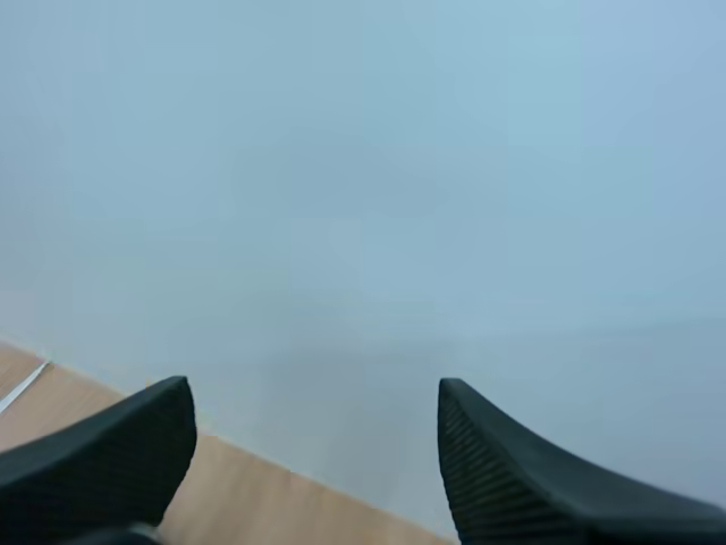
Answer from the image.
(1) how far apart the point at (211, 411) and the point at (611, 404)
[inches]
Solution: around 16.4 in
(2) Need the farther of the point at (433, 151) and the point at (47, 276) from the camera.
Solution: the point at (47, 276)
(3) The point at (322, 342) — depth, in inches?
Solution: around 14.5 in
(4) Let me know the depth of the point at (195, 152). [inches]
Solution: around 11.4 in
